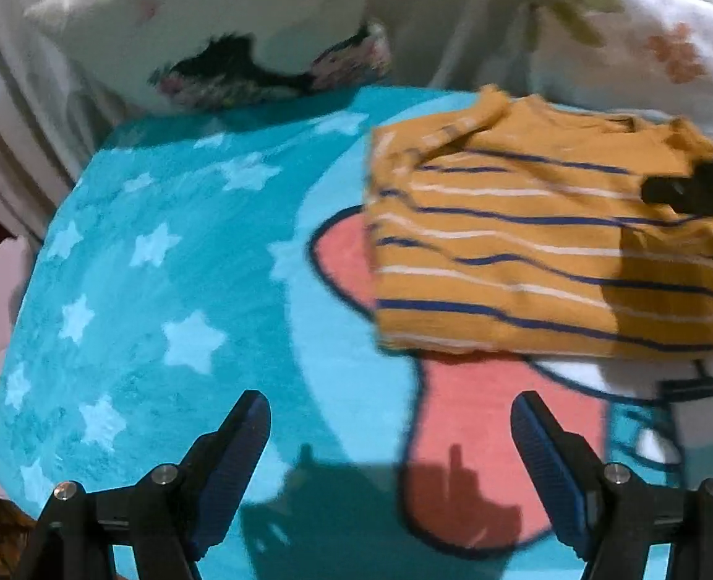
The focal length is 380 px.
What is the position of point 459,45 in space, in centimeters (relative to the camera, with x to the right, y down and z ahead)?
(11.2, -28.2, 36.1)

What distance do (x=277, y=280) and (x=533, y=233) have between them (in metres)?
0.19

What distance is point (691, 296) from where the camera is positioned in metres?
0.18

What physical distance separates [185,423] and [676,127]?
1.680 ft

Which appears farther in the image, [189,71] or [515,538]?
[189,71]

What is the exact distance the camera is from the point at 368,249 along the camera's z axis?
0.28 m

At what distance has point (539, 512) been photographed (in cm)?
18.0

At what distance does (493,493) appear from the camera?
19.1 centimetres

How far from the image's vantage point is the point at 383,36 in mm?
347

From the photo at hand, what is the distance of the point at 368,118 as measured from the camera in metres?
0.36

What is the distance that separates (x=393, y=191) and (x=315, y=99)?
0.657ft

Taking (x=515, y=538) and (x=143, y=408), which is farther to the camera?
(x=143, y=408)

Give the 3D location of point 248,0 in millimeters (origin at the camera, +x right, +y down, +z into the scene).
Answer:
(-95, -236, 238)

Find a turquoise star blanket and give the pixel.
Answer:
(161,280)

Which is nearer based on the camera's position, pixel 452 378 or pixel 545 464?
pixel 545 464

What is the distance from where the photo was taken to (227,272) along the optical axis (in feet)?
0.96

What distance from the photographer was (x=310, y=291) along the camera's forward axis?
0.27 metres

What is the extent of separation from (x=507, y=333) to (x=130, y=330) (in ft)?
0.94
